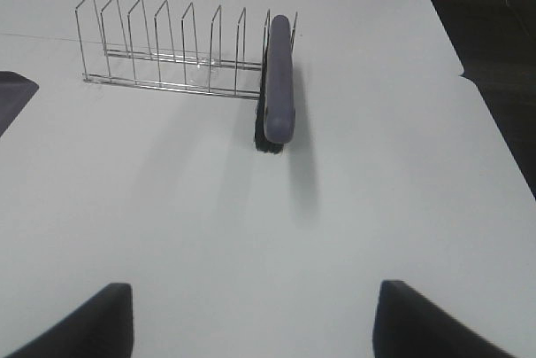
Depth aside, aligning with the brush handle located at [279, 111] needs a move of 3.1 centimetres right and 0.0 centimetres up.
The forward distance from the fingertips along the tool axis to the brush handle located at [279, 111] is 31.0 centimetres.
